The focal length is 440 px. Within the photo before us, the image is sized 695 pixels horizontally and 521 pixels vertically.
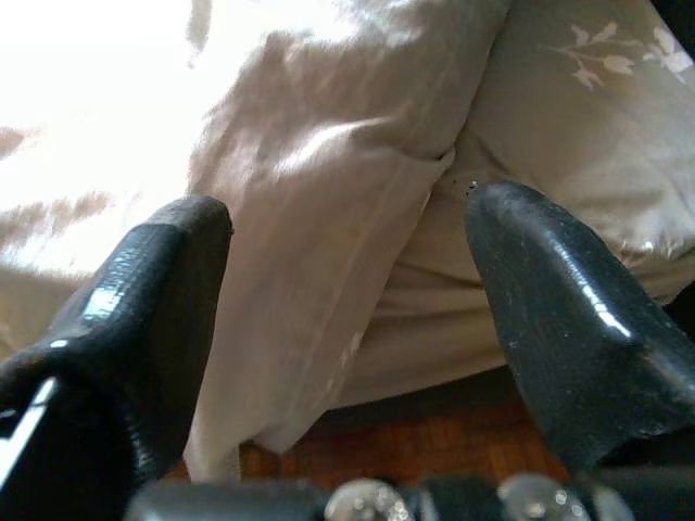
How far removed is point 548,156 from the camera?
0.310 meters

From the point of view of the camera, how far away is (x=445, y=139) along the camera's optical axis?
0.834ft

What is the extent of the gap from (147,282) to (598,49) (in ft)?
1.352

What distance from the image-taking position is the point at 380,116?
20.8cm

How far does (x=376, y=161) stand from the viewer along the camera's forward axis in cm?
20.0

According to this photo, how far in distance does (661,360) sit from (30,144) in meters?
0.250

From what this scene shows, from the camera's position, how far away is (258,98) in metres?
0.199

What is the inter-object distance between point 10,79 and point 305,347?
0.700 feet

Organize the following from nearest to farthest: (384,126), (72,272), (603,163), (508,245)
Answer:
1. (508,245)
2. (72,272)
3. (384,126)
4. (603,163)

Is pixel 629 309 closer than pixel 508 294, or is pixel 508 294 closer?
pixel 629 309

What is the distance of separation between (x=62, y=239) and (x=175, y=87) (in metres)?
0.086

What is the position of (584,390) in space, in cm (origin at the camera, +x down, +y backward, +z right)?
(1.9, -6.1, 3.4)

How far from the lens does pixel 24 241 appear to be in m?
0.182

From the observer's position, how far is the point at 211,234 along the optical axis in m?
0.083

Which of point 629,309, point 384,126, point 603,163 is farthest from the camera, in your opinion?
point 603,163

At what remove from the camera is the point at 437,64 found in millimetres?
232

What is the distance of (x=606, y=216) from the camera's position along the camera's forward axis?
0.289m

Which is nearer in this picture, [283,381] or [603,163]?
[283,381]

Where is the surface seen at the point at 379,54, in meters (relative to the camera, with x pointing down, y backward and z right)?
(-0.098, -0.207, 0.017)

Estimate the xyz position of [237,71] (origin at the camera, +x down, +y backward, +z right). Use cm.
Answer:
(-8.9, -20.5, -5.1)

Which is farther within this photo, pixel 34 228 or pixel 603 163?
pixel 603 163

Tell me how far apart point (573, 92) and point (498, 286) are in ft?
1.054

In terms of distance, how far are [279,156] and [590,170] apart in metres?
0.236
